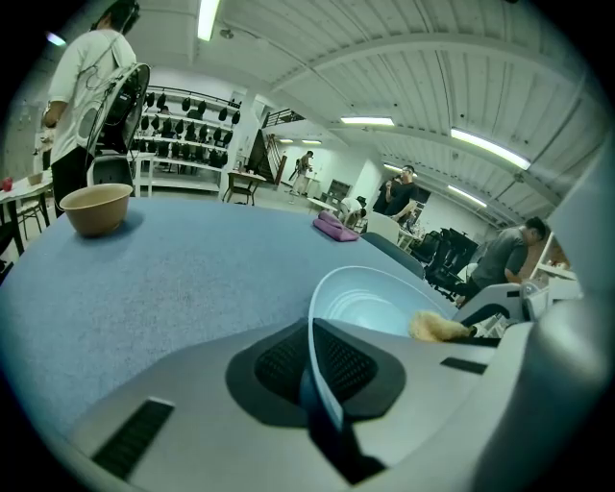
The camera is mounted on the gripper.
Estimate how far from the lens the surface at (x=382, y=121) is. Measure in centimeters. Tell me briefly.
In camera coordinates, the surface at (x=382, y=121) has a depth of 182.7 cm.

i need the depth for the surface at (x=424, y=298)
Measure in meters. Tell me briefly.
The camera is separated from the surface at (x=424, y=298) by 0.182 m.

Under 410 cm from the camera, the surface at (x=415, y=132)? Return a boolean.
True

